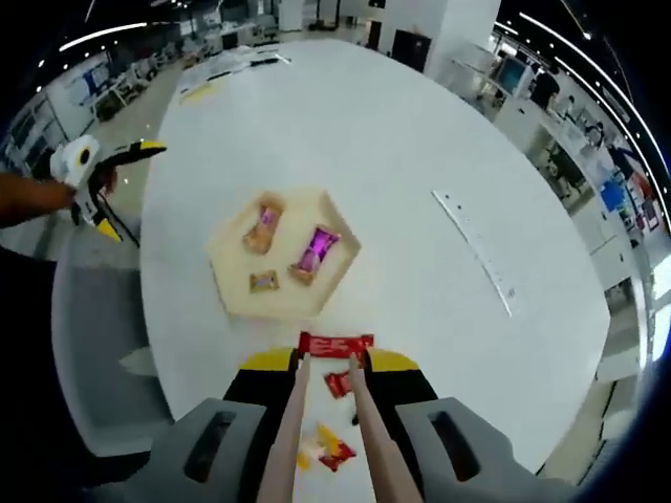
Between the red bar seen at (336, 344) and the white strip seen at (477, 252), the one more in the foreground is the red bar.
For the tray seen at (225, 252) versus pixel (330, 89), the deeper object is pixel (330, 89).
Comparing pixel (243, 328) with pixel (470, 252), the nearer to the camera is pixel (243, 328).
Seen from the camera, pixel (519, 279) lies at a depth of 32.7 cm.
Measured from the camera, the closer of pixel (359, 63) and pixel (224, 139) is pixel (224, 139).
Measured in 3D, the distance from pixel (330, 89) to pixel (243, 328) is 73.0 cm.
